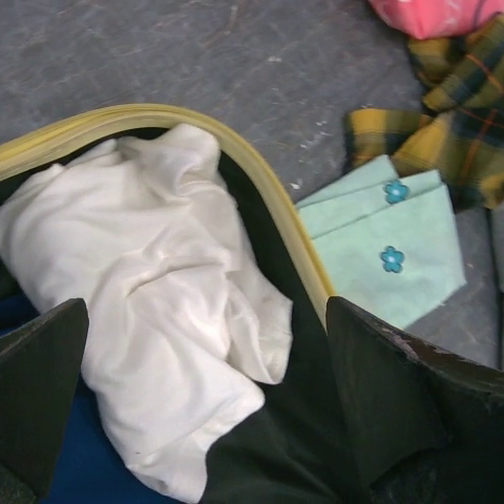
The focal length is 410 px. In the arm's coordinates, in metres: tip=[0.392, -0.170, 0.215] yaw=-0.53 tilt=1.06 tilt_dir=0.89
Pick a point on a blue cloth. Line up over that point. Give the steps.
Blue cloth: pixel (91, 475)
Where the gripper would land: (157, 310)
Gap right in the picture ≈ -0.037 m
Gap up in the picture ≈ -0.095 m
Picture right, in the arm's axes = (cos(yaw), sin(yaw)) = (cos(-0.53), sin(-0.53)) = (0.863, -0.506)
Picture up, in the arm's axes = (-sin(yaw), cos(yaw)) = (0.506, 0.863)
Move = gap right × picture right + gap up × picture up = -0.037 × (0.863, -0.506) + (-0.095) × (0.506, 0.863) = (-0.080, -0.063) m
Goal = tip + move = (0.392, -0.170) + (-0.080, -0.063) = (0.312, -0.233) m
Length of the move = √((-0.080)² + (-0.063)²) = 0.102 m
Lined up already (within 0.02 m)? 0.102 ≥ 0.02, so no
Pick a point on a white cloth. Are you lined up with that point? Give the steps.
White cloth: pixel (131, 230)
Where the gripper would land: (157, 310)
Gap right in the picture ≈ -0.019 m
Gap up in the picture ≈ 0.048 m
Picture right, in the arm's axes = (cos(yaw), sin(yaw)) = (cos(-0.53), sin(-0.53)) = (0.863, -0.506)
Picture up, in the arm's axes = (-sin(yaw), cos(yaw)) = (0.506, 0.863)
Move = gap right × picture right + gap up × picture up = -0.019 × (0.863, -0.506) + 0.048 × (0.506, 0.863) = (0.008, 0.051) m
Goal = tip + move = (0.392, -0.170) + (0.008, 0.051) = (0.400, -0.119) m
Length of the move = √(0.008² + 0.051²) = 0.052 m
Lined up (within 0.02 m)? 0.052 ≥ 0.02, so no
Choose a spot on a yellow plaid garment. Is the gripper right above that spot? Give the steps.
Yellow plaid garment: pixel (479, 131)
Where the gripper would land: (157, 310)
Gap right in the picture ≈ 0.328 m
Gap up in the picture ≈ 0.180 m
Picture right, in the arm's axes = (cos(yaw), sin(yaw)) = (cos(-0.53), sin(-0.53)) = (0.863, -0.506)
Picture up, in the arm's axes = (-sin(yaw), cos(yaw)) = (0.506, 0.863)
Move = gap right × picture right + gap up × picture up = 0.328 × (0.863, -0.506) + 0.180 × (0.506, 0.863) = (0.374, -0.011) m
Goal = tip + move = (0.392, -0.170) + (0.374, -0.011) = (0.766, -0.181) m
Length of the move = √(0.374² + (-0.011)²) = 0.374 m
Lined up (within 0.02 m)? 0.374 ≥ 0.02, so no
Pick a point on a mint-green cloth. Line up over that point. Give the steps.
Mint-green cloth: pixel (385, 240)
Where the gripper would land: (157, 310)
Gap right in the picture ≈ 0.230 m
Gap up in the picture ≈ 0.068 m
Picture right, in the arm's axes = (cos(yaw), sin(yaw)) = (cos(-0.53), sin(-0.53)) = (0.863, -0.506)
Picture up, in the arm's axes = (-sin(yaw), cos(yaw)) = (0.506, 0.863)
Move = gap right × picture right + gap up × picture up = 0.230 × (0.863, -0.506) + 0.068 × (0.506, 0.863) = (0.233, -0.058) m
Goal = tip + move = (0.392, -0.170) + (0.233, -0.058) = (0.625, -0.228) m
Length of the move = √(0.233² + (-0.058)²) = 0.240 m
Lined up already (within 0.02 m)? 0.240 ≥ 0.02, so no
